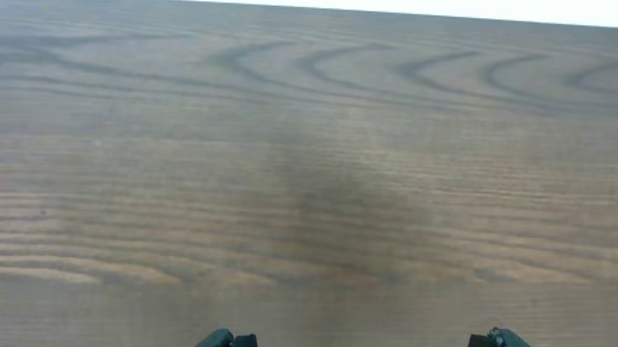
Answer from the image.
I'd like the distance from the camera to point x=179, y=38. (Unit: inches) Roughly is fine. Number only.
=> 21
Point x=76, y=241: more than 7 inches from the lens or not? Reply YES or NO.
=> YES
For the log: distance between point x=6, y=38 and point x=589, y=46 in inches? Roughly is fine. Number only.
=> 26
Find the depth of point x=46, y=140. (Unit: inches) Roughly is fine. Number only.
=> 18
Distance of point x=589, y=46 from camera < 9.6 inches? Reply YES or NO.
=> NO
Any idea how far point x=179, y=38 is from point x=439, y=104 in inches? Roughly is fine. Number only.
=> 12
How far off is point x=6, y=38 from whoever took this picture in inches? Roughly is fine. Number only.
=> 21
